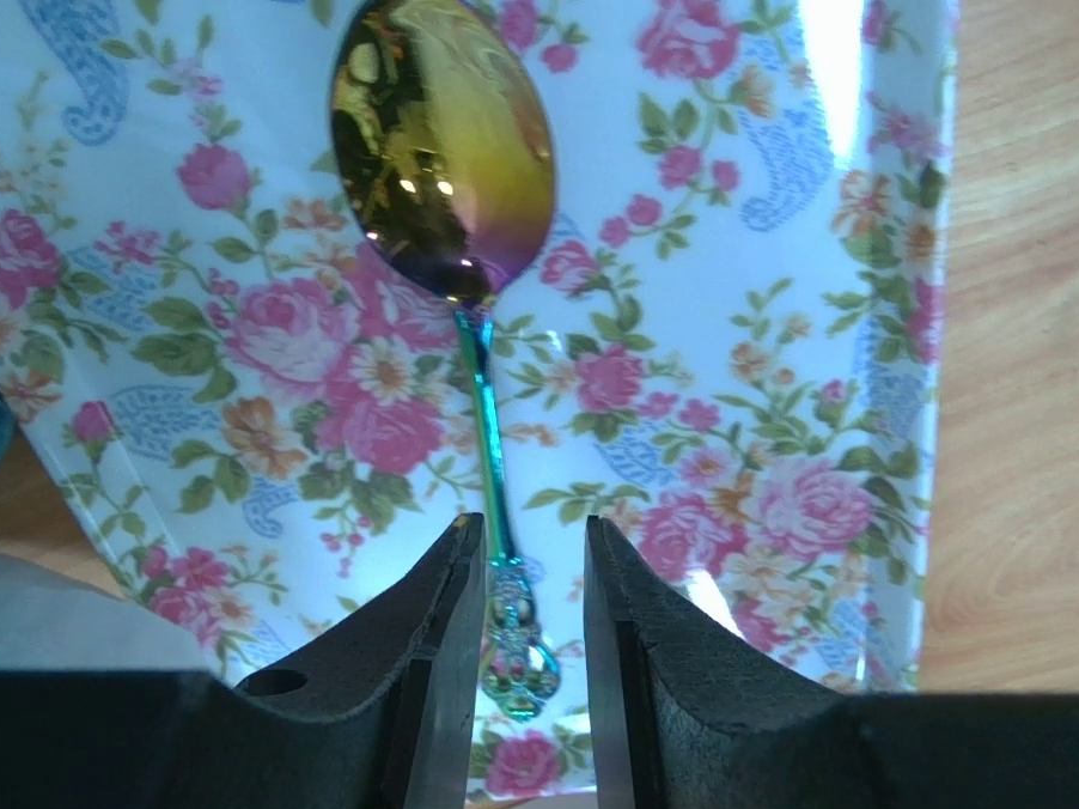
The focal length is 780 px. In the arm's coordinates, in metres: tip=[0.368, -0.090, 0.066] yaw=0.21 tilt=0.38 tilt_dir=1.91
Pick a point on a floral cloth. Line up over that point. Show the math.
Floral cloth: pixel (769, 359)
Going straight down, the gripper lands at: (548, 415)
Offset right in the image: about 0.053 m
Offset up in the image: about 0.016 m
Image right, in the arm's axes = (cos(yaw), sin(yaw)) = (cos(0.21), sin(0.21)) = (0.978, 0.208)
Image up, in the arm's axes = (-sin(yaw), cos(yaw)) = (-0.208, 0.978)
Move = offset right * image right + offset up * image up = 0.053 * (0.978, 0.208) + 0.016 * (-0.208, 0.978) = (0.049, 0.027) m
Goal = tip + move = (0.368, -0.090) + (0.049, 0.027) = (0.417, -0.063) m
Length of the move = sqrt(0.049^2 + 0.027^2) = 0.056 m
Lined up to begin with (within 0.02 m)? 0.056 >= 0.02, so no
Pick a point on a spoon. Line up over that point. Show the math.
Spoon: pixel (455, 233)
Going straight down, the gripper lands at: (548, 415)
Offset right in the image: about -0.017 m
Offset up in the image: about 0.053 m
Image right, in the arm's axes = (cos(yaw), sin(yaw)) = (cos(0.21), sin(0.21)) = (0.978, 0.208)
Image up, in the arm's axes = (-sin(yaw), cos(yaw)) = (-0.208, 0.978)
Move = offset right * image right + offset up * image up = -0.017 * (0.978, 0.208) + 0.053 * (-0.208, 0.978) = (-0.028, 0.048) m
Goal = tip + move = (0.368, -0.090) + (-0.028, 0.048) = (0.340, -0.042) m
Length of the move = sqrt((-0.028)^2 + 0.048^2) = 0.056 m
Lined up to begin with (within 0.02 m)? 0.056 >= 0.02, so no
